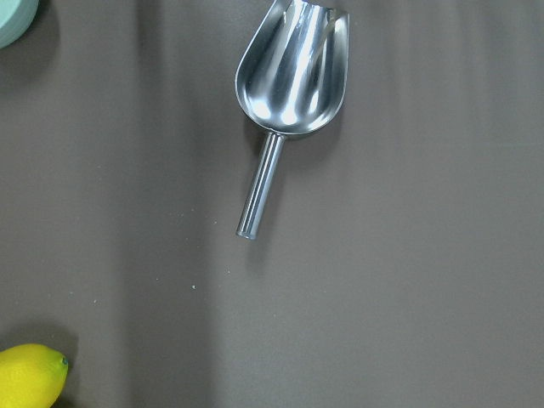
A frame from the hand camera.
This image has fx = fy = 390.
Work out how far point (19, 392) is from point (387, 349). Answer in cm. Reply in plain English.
It's about 33.6 cm.
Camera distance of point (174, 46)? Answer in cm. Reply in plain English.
The camera is 39.4 cm from point (174, 46).
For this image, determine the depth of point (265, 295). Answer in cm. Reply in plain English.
Maybe 39.1 cm.
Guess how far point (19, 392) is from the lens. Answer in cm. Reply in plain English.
The depth is 33.4 cm.
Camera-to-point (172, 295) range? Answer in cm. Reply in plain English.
It's 39.0 cm away.
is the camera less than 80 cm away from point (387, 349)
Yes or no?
Yes.
